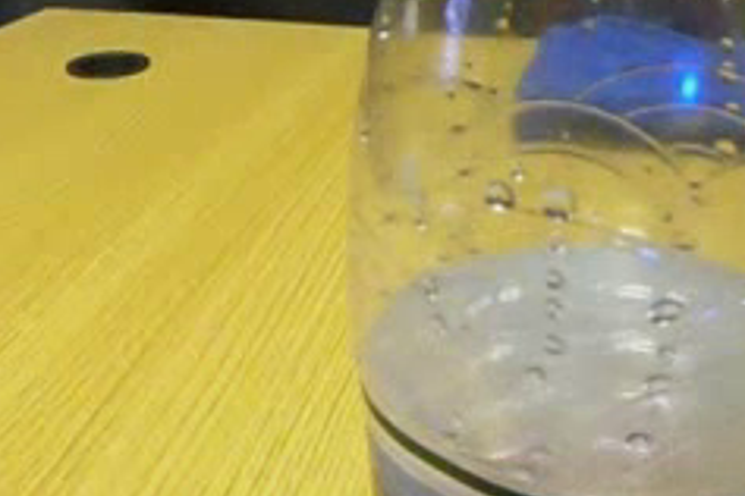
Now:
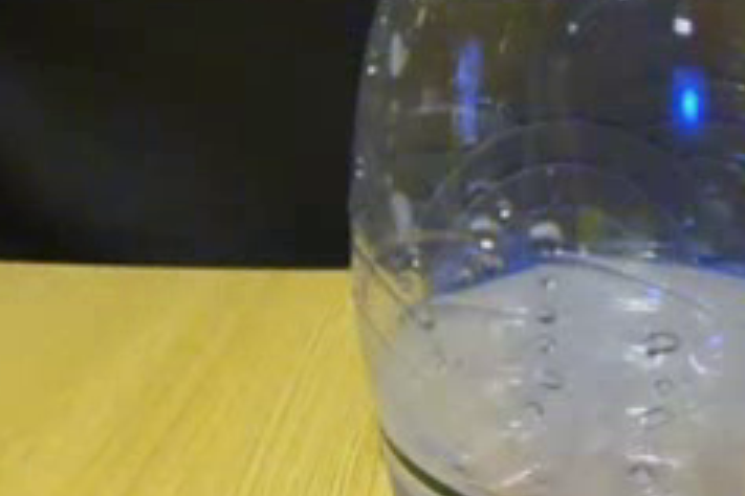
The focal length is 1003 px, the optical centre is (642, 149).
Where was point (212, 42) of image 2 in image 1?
out of view
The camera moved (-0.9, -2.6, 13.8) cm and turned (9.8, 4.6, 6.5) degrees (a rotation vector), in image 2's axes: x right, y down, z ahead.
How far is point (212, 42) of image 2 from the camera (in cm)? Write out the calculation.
In image 1: out of view, so can't triangulate
Depth ≈ 49.3 cm
